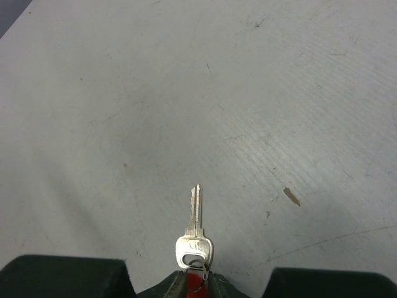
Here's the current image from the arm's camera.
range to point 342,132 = 13 cm.
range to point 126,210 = 18 cm.
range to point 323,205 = 13 cm.
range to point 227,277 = 14 cm.
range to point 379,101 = 13 cm.
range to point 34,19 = 27 cm.
